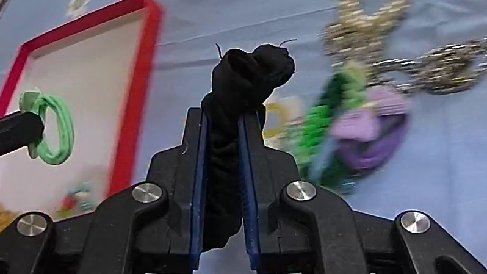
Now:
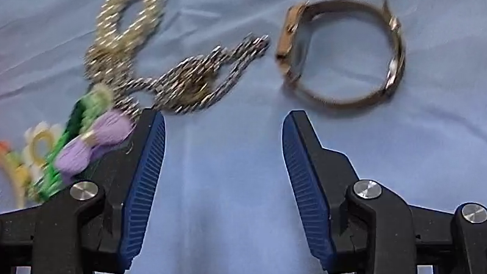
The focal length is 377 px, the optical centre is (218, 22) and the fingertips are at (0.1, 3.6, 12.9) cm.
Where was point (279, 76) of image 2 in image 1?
out of view
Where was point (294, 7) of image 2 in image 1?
out of view
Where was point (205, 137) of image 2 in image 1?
[469, 115]
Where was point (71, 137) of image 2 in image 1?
[337, 107]
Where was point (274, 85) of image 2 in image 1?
out of view
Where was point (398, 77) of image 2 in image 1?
out of view
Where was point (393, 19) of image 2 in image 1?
out of view
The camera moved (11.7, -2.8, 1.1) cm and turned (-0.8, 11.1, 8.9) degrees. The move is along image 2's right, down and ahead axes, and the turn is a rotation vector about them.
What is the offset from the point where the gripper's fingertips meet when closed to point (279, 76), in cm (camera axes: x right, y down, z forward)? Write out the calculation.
Same point in image 1: out of view, so can't triangulate
Depth by eye: about 18.7 cm
Right of the camera = (x - centre x) * depth / focal length = (279 - 218) * 18.7 / 377 = 3.0 cm
Down from the camera = (y - centre y) * depth / focal length = (76 - 22) * 18.7 / 377 = 2.7 cm
Offset = (right, down, depth) - fingertips = (3.0, 2.7, 18.7) - (0.1, 3.6, 12.9) = (2.9, -0.9, 5.8) cm
Between the fingers? no
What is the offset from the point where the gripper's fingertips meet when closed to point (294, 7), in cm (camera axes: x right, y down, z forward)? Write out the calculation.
Same point in image 1: out of view, so can't triangulate
Depth by eye: about 18.4 cm
Right of the camera = (x - centre x) * depth / focal length = (294 - 218) * 18.4 / 377 = 3.7 cm
Down from the camera = (y - centre y) * depth / focal length = (7 - 22) * 18.4 / 377 = -0.7 cm
Offset = (right, down, depth) - fingertips = (3.7, -0.7, 18.4) - (0.1, 3.6, 12.9) = (3.6, -4.3, 5.5) cm
Between the fingers? no
